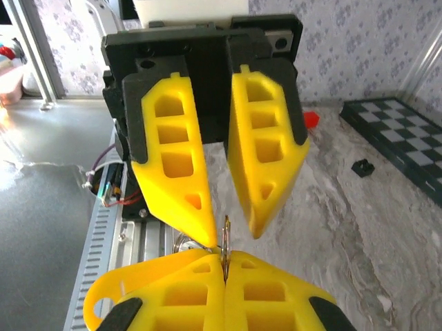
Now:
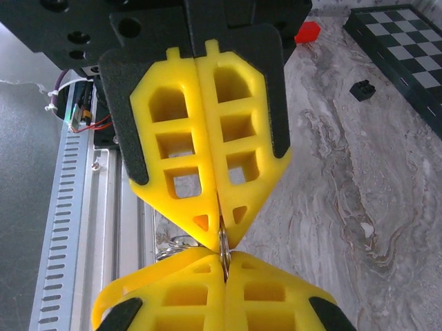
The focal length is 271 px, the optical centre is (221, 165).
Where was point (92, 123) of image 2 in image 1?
[122, 199]
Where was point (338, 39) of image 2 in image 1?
[335, 125]
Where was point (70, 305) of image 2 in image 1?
out of view
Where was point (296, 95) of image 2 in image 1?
[302, 173]
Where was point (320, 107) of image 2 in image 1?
[325, 183]
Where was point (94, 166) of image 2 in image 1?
[120, 237]
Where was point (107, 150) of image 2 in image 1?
[133, 223]
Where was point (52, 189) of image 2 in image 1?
[81, 259]
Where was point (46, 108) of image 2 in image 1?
[83, 185]
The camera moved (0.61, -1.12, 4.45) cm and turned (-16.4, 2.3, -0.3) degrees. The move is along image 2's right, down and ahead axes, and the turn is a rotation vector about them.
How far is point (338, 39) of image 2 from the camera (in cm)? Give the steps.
Match in image 1: (335, 125)
Lens distortion: small
Corrected for the turn = (335, 125) rotated by (16.4, -2.3, 0.3) degrees = (332, 42)
Parallax in x = 332 - 338 = -6 px, too small to triangulate
Depth by eye: about 61.3 cm
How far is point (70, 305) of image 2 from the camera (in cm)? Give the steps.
Match in image 1: out of view, so can't triangulate
Depth by eye: about 29.1 cm
